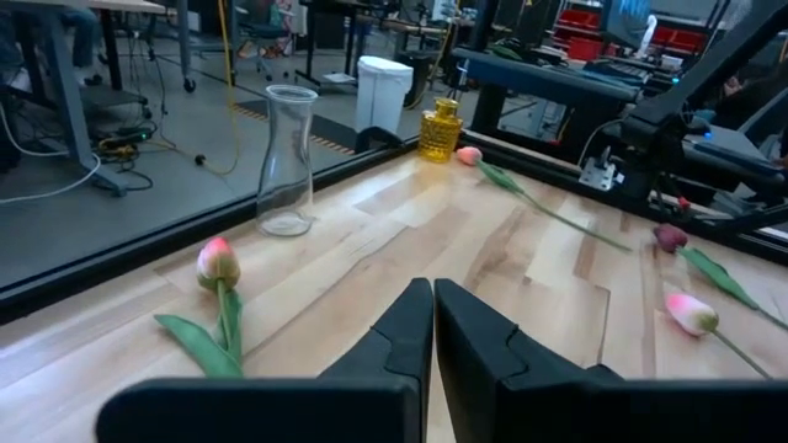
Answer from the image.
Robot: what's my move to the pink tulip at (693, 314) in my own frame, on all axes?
27.4 centimetres right / 15.5 centimetres down / 23.2 centimetres forward
